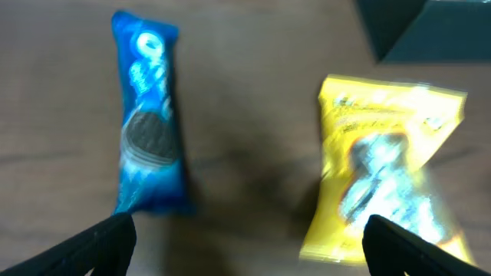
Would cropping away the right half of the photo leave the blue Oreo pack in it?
yes
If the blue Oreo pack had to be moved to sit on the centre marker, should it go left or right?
right
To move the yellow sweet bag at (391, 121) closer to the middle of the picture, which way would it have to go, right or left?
left
